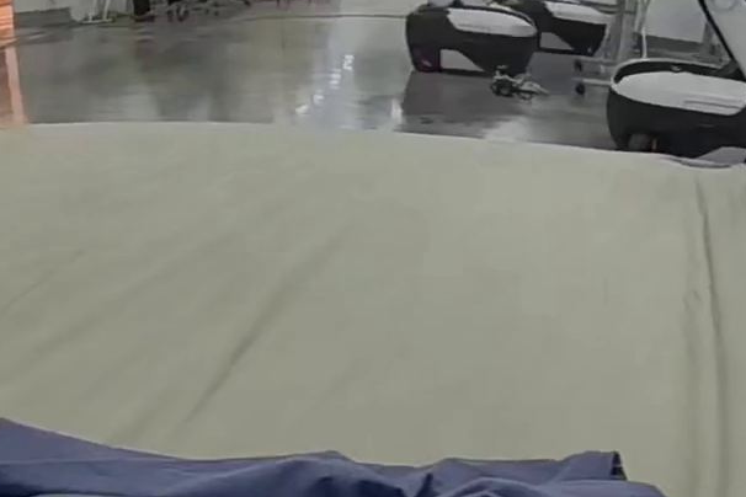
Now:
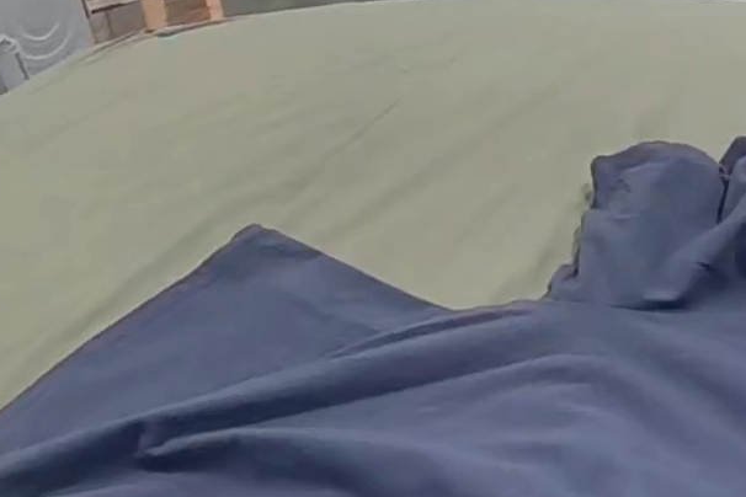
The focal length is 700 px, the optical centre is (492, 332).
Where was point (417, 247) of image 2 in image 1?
[59, 399]
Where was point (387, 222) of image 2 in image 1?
[43, 372]
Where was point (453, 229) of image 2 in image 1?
[92, 383]
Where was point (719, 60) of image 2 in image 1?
[394, 208]
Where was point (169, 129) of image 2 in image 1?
out of view
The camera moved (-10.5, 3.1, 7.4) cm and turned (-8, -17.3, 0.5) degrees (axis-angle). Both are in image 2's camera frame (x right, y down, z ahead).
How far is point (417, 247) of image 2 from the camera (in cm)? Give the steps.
Match in image 1: (59, 399)
Lens distortion: too large to triangulate
Depth ≈ 38.5 cm
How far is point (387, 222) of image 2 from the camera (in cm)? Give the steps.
Match in image 1: (43, 372)
Lens distortion: too large to triangulate
Depth ≈ 41.2 cm
